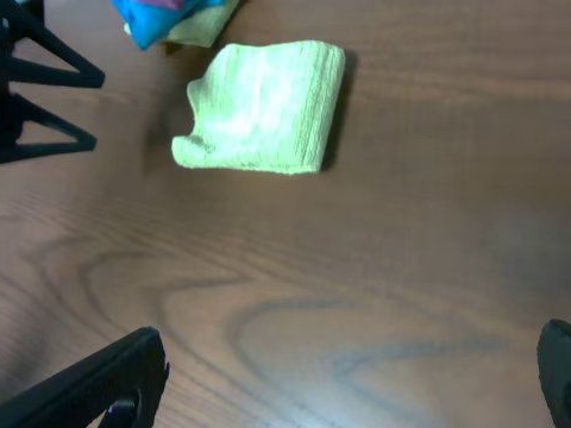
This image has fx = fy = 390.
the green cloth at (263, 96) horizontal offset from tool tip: 7.5 centimetres left
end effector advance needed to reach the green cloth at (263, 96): 29.3 centimetres
